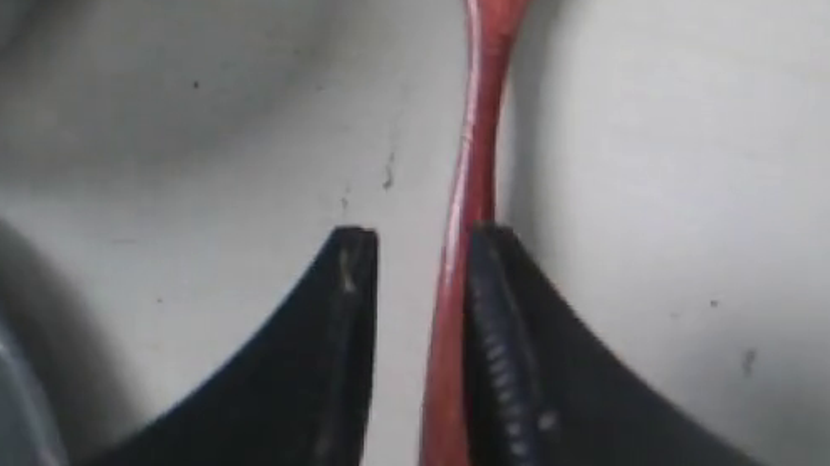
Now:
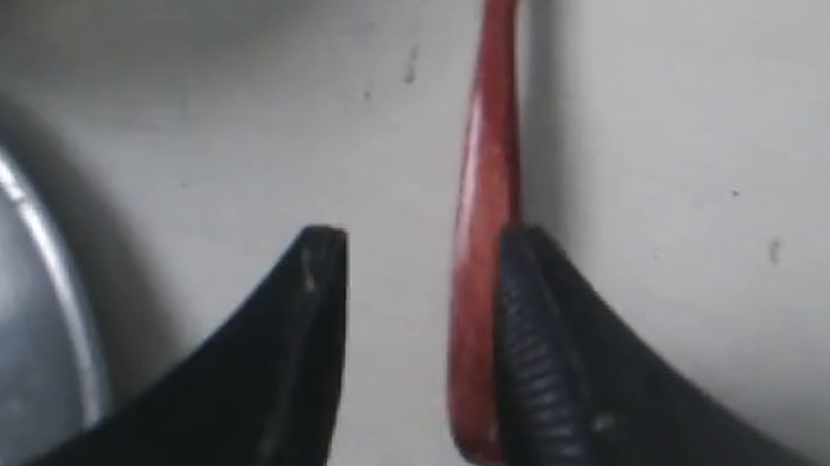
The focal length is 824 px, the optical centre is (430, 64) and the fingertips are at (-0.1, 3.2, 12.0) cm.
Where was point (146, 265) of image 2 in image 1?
[121, 380]
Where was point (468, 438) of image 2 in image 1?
out of view
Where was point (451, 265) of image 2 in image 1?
[423, 399]
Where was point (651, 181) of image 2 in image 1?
[631, 292]
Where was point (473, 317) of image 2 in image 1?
[443, 449]
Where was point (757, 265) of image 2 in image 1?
[731, 376]
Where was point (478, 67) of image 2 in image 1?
[459, 172]
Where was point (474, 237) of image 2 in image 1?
[447, 364]
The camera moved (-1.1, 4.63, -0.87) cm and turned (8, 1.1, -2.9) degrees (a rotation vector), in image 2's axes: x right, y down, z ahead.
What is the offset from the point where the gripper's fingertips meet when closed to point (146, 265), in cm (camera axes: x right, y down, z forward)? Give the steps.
Same point in image 1: (121, 380)
Lens distortion: small
Without the rotation = (121, 380) rotated by (-8, -1.1, 2.9) degrees = (62, 505)
Shift in y = 505 − 265 = 240 px
Pixels from centre = 505 − 64 = 441 px
Depth = (focal length × move down − pixels from centre × move ahead) / shift = (824 × 4.63 − 441 × (-0.87)) / 240 = (3815.12 − (-383.67)) / 240 = 4198.79 / 240 = 17.5 cm
Right of the camera = (x − centre x) × depth / focal length = (146 − 430) × 17.5 / 824 = -6.0 cm
Down from the camera = (y − centre y) × depth / focal length = (265 − 64) × 17.5 / 824 = 4.3 cm
From the fingertips = (right, down, depth) − fingertips = (-6.0, 4.3, 17.5) − (-0.1, 3.2, 12.0) = (-5.9, 1.1, 5.5) cm
If I closed now, would that point be between the fingertips? no
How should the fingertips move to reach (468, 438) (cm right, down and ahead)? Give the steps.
Same point in image 1: out of view, so can't triangulate
Depth ≈ 15.4 cm
Right of the camera = (x − centre x) × depth / focal length = (468 − 430) × 15.4 / 824 = 0.7 cm
Down from the camera = (y − centre y) × depth / focal length = (438 − 64) × 15.4 / 824 = 7.0 cm
From the fingertips = (right, down, depth) − fingertips = (0.7, 7.0, 15.4) − (-0.1, 3.2, 12.0) = (0.8, 3.8, 3.4) cm
If I closed now, would that point be between the fingertips? no
